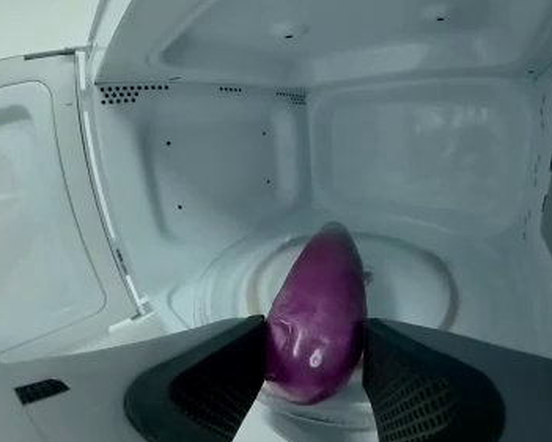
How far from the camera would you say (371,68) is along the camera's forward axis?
0.665 ft

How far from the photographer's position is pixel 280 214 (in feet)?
1.082

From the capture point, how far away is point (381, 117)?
0.816ft

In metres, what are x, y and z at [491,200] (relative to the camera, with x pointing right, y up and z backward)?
(0.217, 0.017, -0.183)

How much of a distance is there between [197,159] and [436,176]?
25.7cm

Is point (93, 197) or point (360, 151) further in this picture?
point (360, 151)

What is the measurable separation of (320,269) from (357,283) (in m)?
0.020

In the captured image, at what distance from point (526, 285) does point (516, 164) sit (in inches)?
4.68

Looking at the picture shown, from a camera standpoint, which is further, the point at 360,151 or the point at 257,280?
the point at 360,151

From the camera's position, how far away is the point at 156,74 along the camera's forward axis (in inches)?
6.25

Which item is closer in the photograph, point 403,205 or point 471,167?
point 471,167

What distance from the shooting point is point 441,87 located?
18.6cm

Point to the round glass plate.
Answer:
[425,287]

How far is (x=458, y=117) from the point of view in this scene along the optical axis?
18.6 cm

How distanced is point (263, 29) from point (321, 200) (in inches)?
9.72

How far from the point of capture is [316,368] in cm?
8.8

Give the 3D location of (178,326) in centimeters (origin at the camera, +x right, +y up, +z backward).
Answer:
(-7.3, -7.7, -16.7)

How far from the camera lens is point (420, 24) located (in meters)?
0.121
